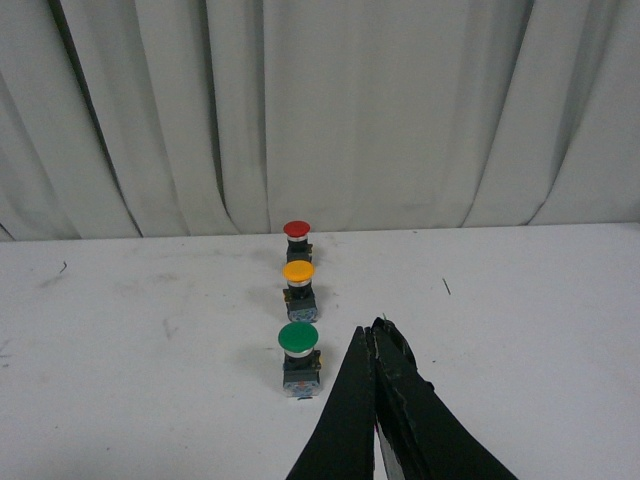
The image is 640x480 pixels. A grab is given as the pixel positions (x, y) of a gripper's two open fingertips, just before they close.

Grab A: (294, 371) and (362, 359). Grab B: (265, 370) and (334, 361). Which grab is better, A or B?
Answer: B

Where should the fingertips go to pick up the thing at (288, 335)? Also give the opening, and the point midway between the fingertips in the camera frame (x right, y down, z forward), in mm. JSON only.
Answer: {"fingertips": [[263, 356], [334, 364]], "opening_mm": 70, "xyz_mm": [-22, 112, 385]}

